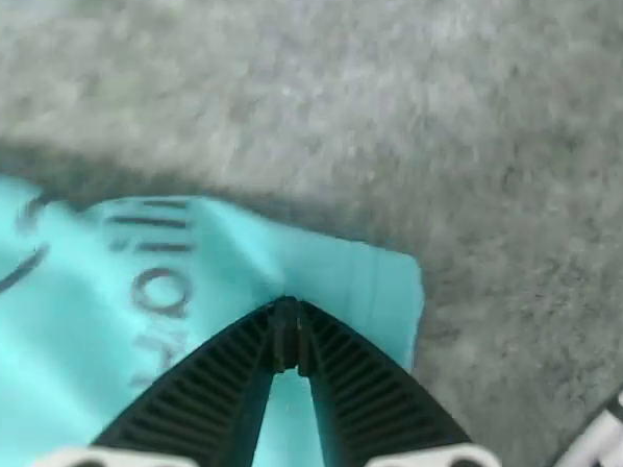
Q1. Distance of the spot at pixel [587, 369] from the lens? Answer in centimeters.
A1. 14.2cm

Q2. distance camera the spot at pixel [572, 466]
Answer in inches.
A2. 5.7in

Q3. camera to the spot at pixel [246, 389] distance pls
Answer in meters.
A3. 0.096m

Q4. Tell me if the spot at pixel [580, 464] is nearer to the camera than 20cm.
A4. yes

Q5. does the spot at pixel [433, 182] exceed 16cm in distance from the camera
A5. no

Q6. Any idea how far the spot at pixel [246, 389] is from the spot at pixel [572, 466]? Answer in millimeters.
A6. 115mm

